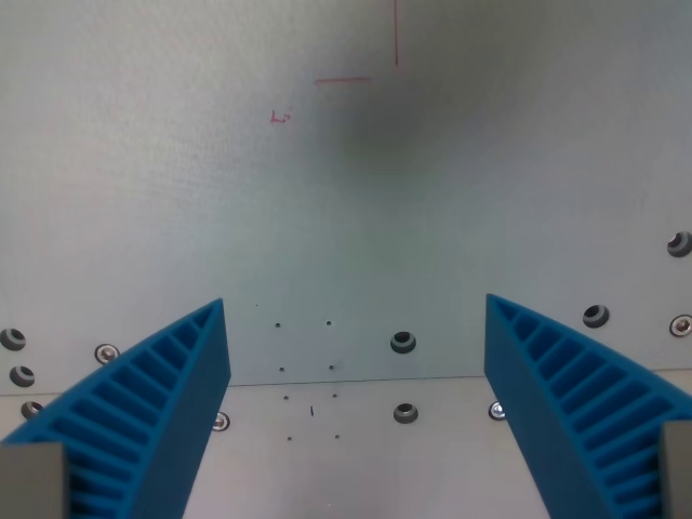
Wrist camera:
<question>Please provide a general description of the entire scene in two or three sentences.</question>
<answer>The photograph looks down on a pale, flat surface with a seam, several holes and fasteners, and a few red marks. Two blue, ribbed gripper fingers extend into view from the lower left and lower right. No loose objects are visible between them.</answer>
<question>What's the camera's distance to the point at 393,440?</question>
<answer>50.0 cm</answer>
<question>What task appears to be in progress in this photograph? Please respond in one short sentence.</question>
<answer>No manipulation task is evident, as the open gripper is positioned above an empty surface.</answer>
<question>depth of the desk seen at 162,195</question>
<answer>42.5 cm</answer>
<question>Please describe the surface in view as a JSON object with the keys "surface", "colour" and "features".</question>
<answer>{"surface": "flat panels meeting at a seam", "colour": "light grey and off-white", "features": ["holes", "screws or bolts", "red marks"]}</answer>
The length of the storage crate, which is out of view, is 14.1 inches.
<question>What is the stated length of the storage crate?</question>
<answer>14.1 inches</answer>
